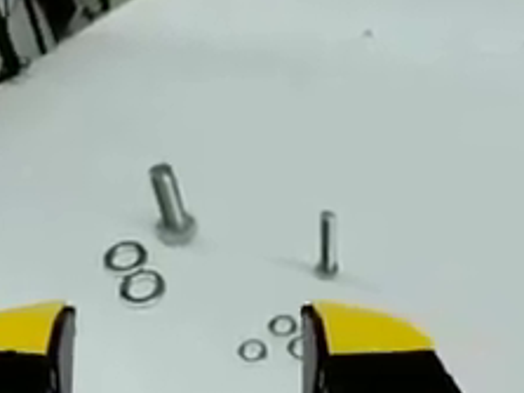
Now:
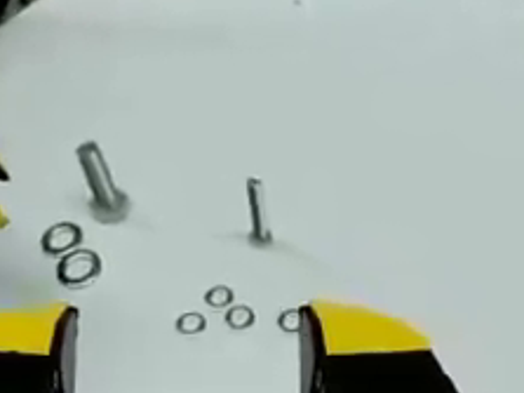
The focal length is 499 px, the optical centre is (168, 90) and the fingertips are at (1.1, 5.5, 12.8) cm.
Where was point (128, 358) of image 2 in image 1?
[179, 380]
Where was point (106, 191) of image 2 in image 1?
[175, 213]
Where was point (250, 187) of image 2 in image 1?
[323, 219]
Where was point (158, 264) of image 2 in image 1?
[222, 289]
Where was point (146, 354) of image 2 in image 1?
[199, 377]
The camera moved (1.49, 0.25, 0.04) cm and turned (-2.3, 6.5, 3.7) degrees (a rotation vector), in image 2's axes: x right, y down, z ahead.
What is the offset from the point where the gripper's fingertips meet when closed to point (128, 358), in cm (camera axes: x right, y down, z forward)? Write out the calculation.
Match in image 1: (179, 380)
Lens distortion: too large to triangulate
Estimated depth ≈ 28.2 cm
Right of the camera ≈ -2.5 cm
Down from the camera ≈ 17.0 cm
Offset = (right, down, depth) − fingertips = (-2.5, 17.0, 28.2) − (1.1, 5.5, 12.8) = (-3.6, 11.5, 15.4) cm
Between the fingers? no
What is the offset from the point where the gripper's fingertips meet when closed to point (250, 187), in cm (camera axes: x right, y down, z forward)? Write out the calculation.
Match in image 1: (323, 219)
Lens distortion: too large to triangulate
Estimated depth ≈ 31.4 cm
Right of the camera ≈ 5.3 cm
Down from the camera ≈ 6.2 cm
Offset = (right, down, depth) − fingertips = (5.3, 6.2, 31.4) − (1.1, 5.5, 12.8) = (4.2, 0.7, 18.6) cm
Between the fingers? no
